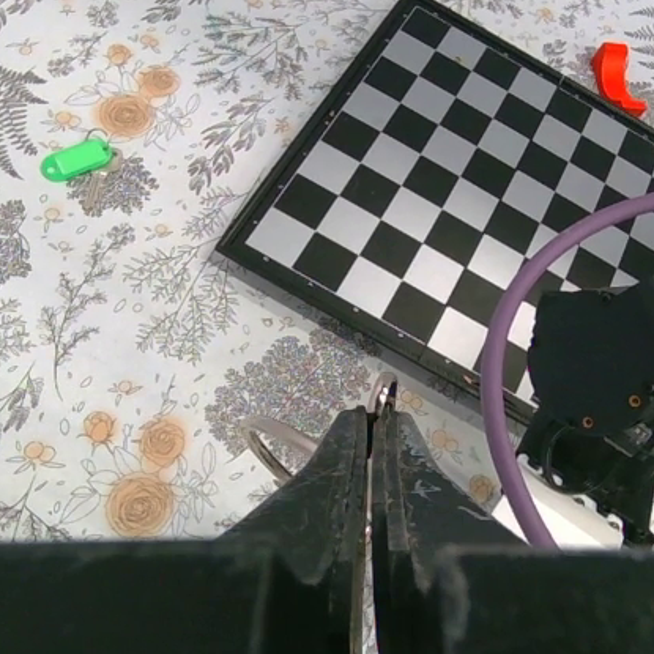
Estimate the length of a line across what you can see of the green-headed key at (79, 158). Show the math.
Physical size: about 4.9 cm
Edges: (42, 173), (110, 147)
Apparent size = sqrt((110 - 42)^2 + (173 - 147)^2) = 73 px
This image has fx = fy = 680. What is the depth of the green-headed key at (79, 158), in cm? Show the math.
Depth = focal length * physical size / apparent size = 680 * 4.9 / 73 = 45.6 cm
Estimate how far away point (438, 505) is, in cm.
9.0
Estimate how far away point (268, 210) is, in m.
0.480
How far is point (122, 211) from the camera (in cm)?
47.4
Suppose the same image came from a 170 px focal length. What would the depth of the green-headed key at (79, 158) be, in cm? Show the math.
Depth = focal length * physical size / apparent size = 170 * 4.9 / 73 = 11.4 cm
